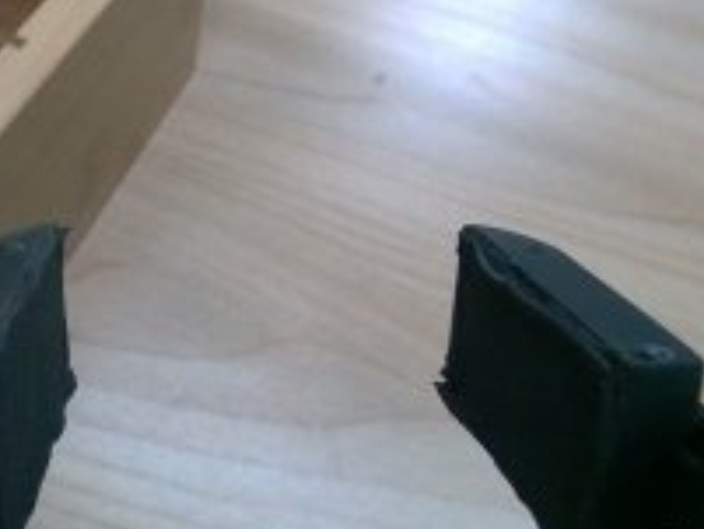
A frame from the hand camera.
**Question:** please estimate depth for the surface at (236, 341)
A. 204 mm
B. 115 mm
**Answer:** A. 204 mm

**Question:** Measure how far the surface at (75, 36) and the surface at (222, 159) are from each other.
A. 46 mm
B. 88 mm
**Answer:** B. 88 mm

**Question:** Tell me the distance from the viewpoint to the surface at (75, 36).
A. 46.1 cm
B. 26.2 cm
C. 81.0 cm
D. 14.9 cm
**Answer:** D. 14.9 cm

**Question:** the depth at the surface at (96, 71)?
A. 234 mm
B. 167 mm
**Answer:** B. 167 mm

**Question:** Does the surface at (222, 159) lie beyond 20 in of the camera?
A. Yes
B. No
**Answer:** B. No

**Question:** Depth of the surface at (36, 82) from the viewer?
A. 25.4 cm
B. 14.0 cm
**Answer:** B. 14.0 cm

